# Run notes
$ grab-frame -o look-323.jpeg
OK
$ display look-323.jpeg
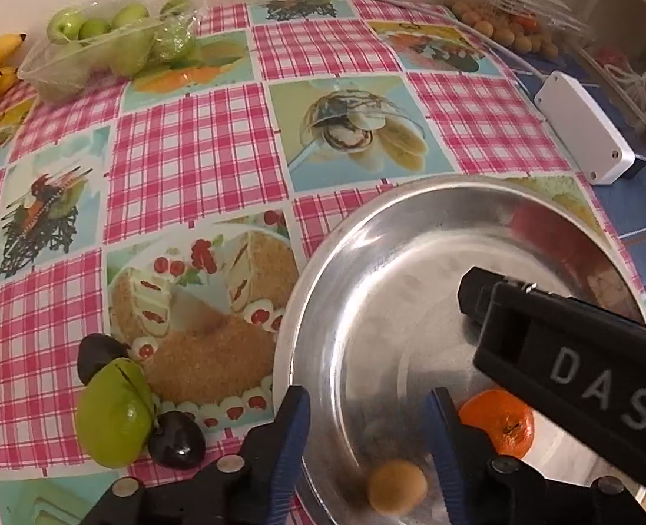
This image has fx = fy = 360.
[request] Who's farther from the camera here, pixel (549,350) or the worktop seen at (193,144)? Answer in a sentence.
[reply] Of pixel (549,350) and the worktop seen at (193,144), the one sitting further away is the worktop seen at (193,144).
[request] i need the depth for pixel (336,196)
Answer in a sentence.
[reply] Along the camera's viewing axis, pixel (336,196) is 8.7 inches out.
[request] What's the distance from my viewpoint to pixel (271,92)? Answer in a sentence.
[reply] The range from the camera to pixel (271,92) is 10.3 inches.
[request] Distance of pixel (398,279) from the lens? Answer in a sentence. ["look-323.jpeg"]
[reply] From the lens, pixel (398,279) is about 7.7 inches away.
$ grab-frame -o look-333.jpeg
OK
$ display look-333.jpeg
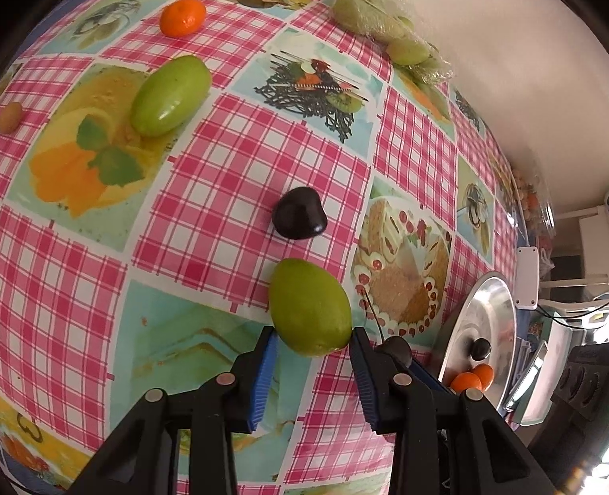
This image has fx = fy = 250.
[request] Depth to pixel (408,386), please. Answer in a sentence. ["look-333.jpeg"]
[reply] Pixel (408,386) is at a depth of 2.6 inches.
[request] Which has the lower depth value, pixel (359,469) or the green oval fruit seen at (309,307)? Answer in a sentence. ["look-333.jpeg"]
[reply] Of pixel (359,469) and the green oval fruit seen at (309,307), the camera is closer to the green oval fruit seen at (309,307).
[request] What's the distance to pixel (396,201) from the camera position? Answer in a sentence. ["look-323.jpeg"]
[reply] The depth of pixel (396,201) is 7.2 inches.
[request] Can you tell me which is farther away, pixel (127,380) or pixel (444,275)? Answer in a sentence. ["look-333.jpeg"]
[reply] When pixel (127,380) and pixel (444,275) are compared by camera distance, the farther is pixel (444,275).
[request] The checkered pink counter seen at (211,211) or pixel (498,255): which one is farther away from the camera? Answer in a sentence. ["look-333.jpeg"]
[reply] As for the checkered pink counter seen at (211,211) and pixel (498,255), the farther away is pixel (498,255).
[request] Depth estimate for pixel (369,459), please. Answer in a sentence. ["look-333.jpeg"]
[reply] The distance between the lens and pixel (369,459) is 5.7 inches.
